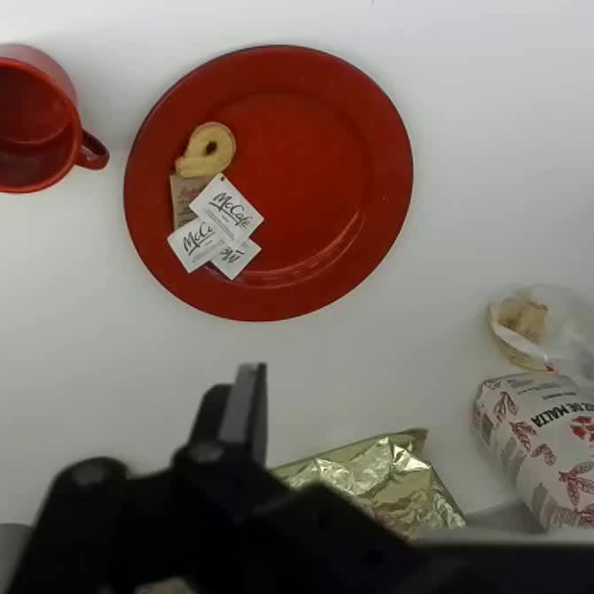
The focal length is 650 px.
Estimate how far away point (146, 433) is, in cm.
69.0
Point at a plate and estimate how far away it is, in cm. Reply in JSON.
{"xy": [319, 168], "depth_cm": 56.7}
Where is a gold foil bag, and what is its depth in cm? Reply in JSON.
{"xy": [376, 482], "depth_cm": 75.0}
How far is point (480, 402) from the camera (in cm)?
75.1
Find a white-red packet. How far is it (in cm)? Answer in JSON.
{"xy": [548, 450], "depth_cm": 63.8}
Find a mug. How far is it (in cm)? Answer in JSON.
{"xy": [10, 124], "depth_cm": 48.3}
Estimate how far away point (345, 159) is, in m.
0.568
